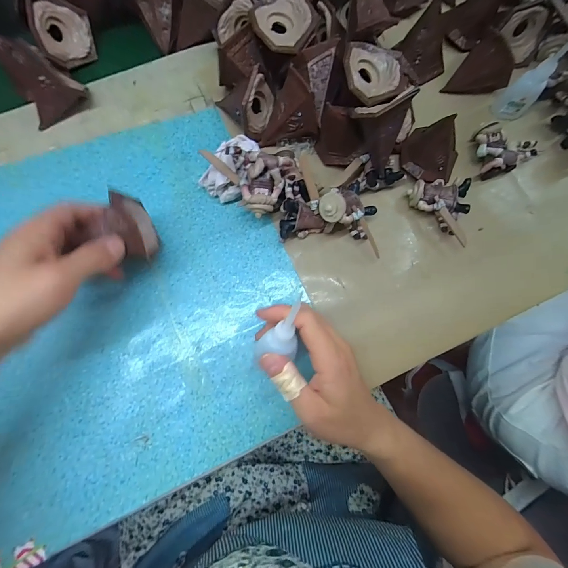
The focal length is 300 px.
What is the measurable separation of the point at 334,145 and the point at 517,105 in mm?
221

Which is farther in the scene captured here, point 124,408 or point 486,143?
point 486,143

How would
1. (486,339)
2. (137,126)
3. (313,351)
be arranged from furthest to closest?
(486,339) > (137,126) > (313,351)

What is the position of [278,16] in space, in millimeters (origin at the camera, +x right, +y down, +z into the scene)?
(-5, -268, 303)

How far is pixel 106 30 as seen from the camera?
0.367 m

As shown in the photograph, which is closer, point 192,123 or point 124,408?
point 124,408

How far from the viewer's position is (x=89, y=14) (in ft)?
1.161

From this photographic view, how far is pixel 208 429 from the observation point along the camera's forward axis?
283 mm

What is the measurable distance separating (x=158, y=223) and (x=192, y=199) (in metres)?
0.044

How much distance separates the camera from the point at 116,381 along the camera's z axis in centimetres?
28.8

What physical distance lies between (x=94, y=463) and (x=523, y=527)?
1.316 feet

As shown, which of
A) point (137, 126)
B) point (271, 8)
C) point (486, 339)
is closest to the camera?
point (271, 8)

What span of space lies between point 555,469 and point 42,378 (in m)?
0.593

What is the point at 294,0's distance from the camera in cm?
29.8

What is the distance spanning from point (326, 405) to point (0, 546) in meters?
0.308

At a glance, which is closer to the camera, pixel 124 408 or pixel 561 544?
pixel 124 408

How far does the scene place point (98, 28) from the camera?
0.363 metres

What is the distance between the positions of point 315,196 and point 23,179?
315 millimetres

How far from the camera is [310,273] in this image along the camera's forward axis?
31.7 cm

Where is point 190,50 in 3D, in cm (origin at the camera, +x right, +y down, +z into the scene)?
(-11.3, -28.1, 36.5)

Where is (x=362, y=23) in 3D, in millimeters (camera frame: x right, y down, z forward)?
(80, -266, 309)

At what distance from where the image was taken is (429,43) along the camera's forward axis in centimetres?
34.0

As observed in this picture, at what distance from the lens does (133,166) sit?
33.1cm
